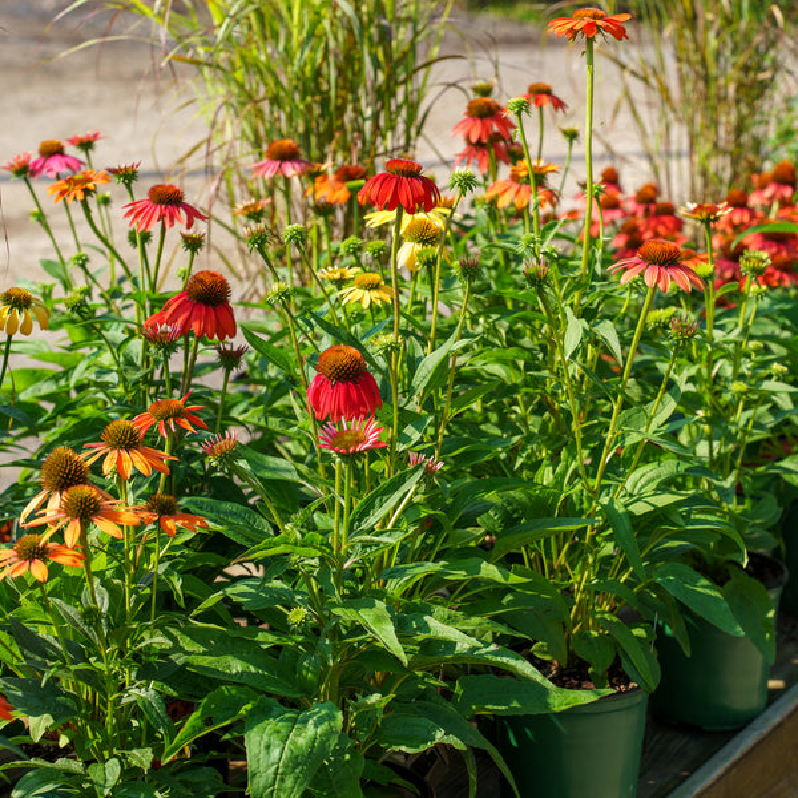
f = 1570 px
Measured across, the nursery pot at <712, 674> comes to 0.14 m.
Physically, the pink coneflower at <659, 266> is about 0.08 m in length.
Comparing how far the nursery pot at <712, 674> and the pink coneflower at <659, 266> are from the camera, the farther is the nursery pot.
